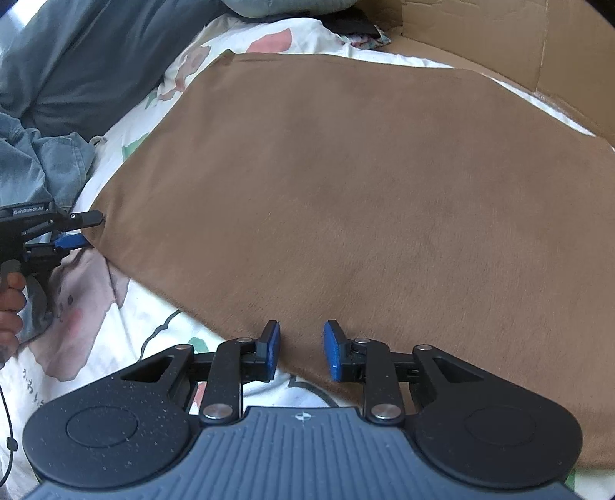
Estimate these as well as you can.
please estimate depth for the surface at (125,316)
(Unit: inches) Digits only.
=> 8.5
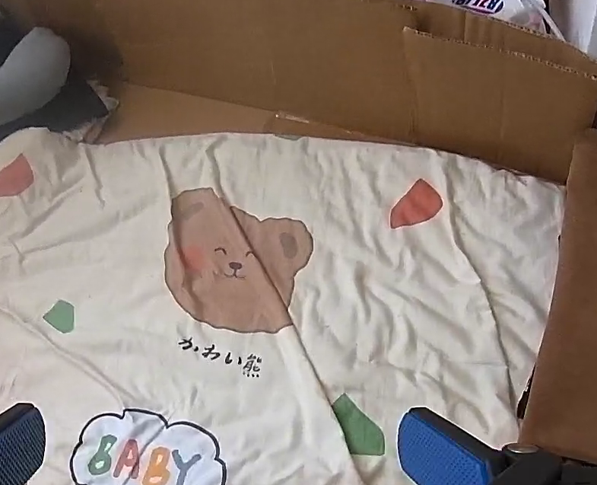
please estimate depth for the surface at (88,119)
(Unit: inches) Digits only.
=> 33.7
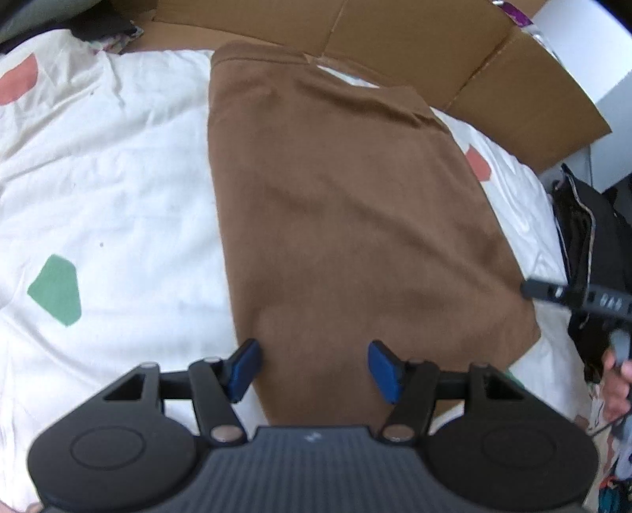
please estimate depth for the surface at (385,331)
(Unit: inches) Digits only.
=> 7.0
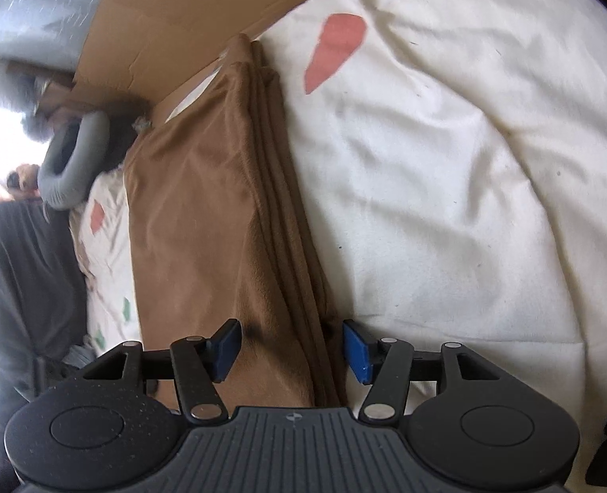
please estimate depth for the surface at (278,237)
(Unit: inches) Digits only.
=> 6.5
